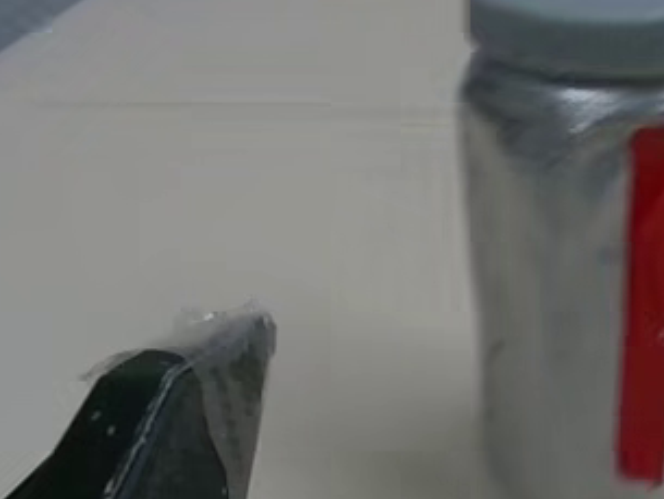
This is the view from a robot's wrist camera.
does the spot at column 534, row 260 sit further than 30 centimetres away from the lens
Reply YES or NO.
=> NO
Give me the depth of the spot at column 591, row 216. (Unit: cm) Tell me briefly.
=> Somewhere near 13.7 centimetres.
Say the depth of the spot at column 636, row 11. (Unit: cm) Tell me briefly.
=> Close to 12.5 centimetres.
how far apart the spot at column 534, row 260 and the spot at column 591, row 216
(Unit: cm) Tell me briefly.
=> Roughly 1.5 centimetres.
How far apart are the spot at column 79, row 421 and the spot at column 636, row 11 in real space, point to point? (Unit: cm) Tell me briefly.
=> Around 9.7 centimetres, point to point.
What's the distance from my viewpoint to the spot at column 79, row 421? (Unit: cm) Answer in a sentence.
=> It's 7.3 centimetres away.
Where along the depth axis is the spot at column 578, row 412, counting from the camera? (Unit: cm) Answer in a sentence.
=> I'd estimate 15.8 centimetres.
whats closer to the camera the spot at column 443, row 445 or the spot at column 643, row 22
Answer in a sentence.
=> The spot at column 643, row 22 is closest.
